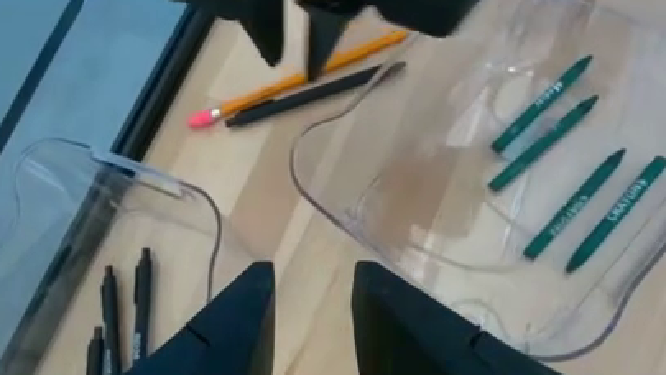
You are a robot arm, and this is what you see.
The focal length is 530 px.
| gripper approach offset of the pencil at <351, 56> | 33.7 centimeters. |
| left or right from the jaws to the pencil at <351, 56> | Right. |
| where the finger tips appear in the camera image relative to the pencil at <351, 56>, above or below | Below. |
